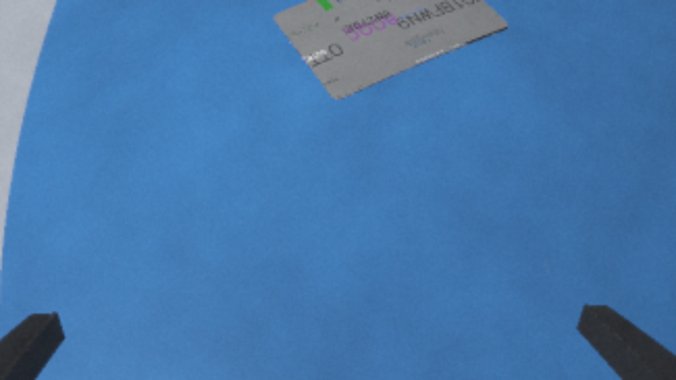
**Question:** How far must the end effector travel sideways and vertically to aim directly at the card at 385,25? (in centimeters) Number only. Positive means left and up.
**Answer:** (-3.0, 6.6)

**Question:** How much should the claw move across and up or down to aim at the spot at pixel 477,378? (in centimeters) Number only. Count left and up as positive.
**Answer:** (-4.6, -3.6)

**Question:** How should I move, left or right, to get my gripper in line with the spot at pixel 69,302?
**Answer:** left

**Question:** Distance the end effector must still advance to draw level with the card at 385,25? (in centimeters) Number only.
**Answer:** 11.2

